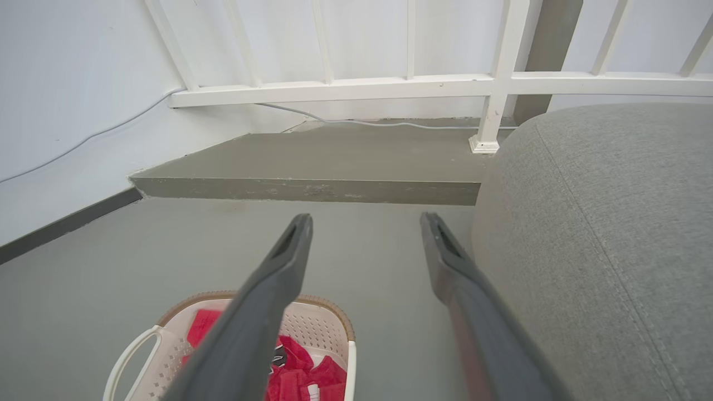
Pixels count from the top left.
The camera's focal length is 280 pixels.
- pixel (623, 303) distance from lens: 6.7 inches
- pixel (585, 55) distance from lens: 27.4 inches
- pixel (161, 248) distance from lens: 26.2 inches
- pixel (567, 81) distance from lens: 22.6 inches
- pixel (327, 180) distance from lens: 26.9 inches
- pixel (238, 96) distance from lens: 28.0 inches
